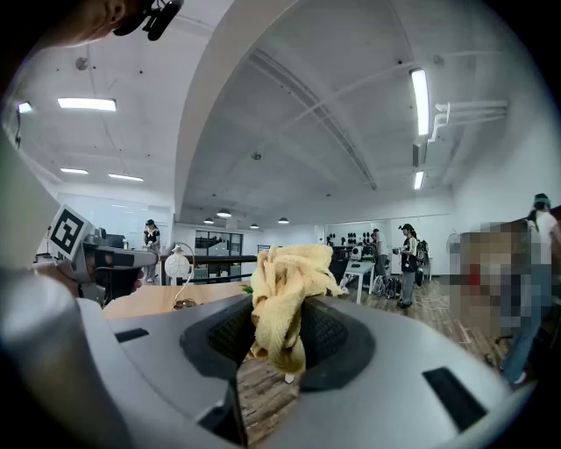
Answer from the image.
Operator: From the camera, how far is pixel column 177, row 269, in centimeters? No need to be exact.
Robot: 55 cm
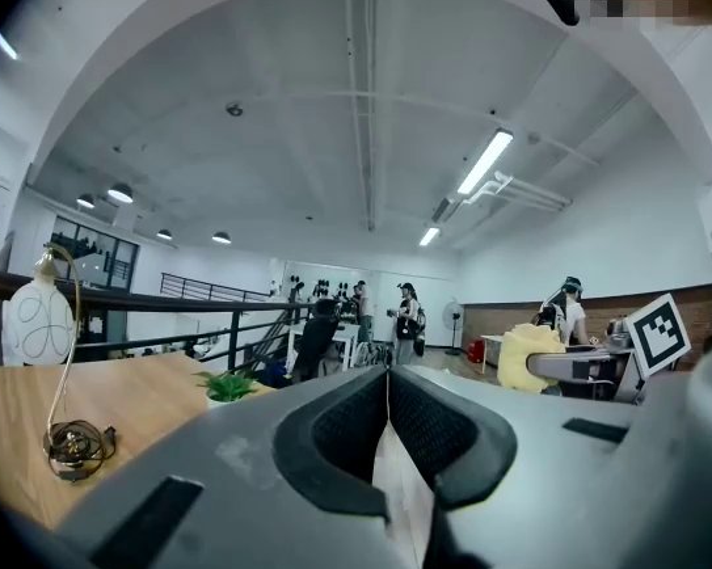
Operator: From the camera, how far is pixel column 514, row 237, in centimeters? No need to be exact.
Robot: 299 cm
